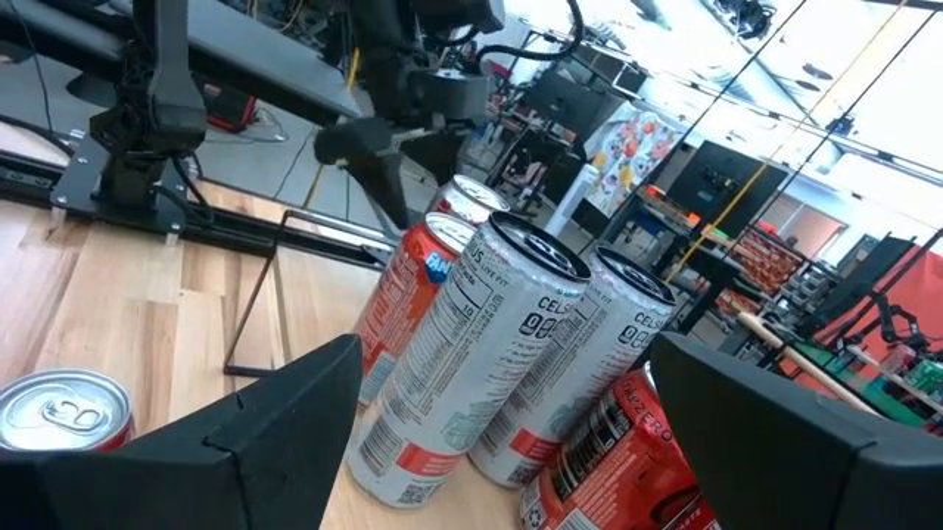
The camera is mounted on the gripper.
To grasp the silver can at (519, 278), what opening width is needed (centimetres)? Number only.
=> 5.1
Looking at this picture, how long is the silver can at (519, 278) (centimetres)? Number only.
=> 15.6
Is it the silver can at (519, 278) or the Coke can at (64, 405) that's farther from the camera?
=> Coke can
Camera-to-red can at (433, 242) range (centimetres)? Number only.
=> 25.9
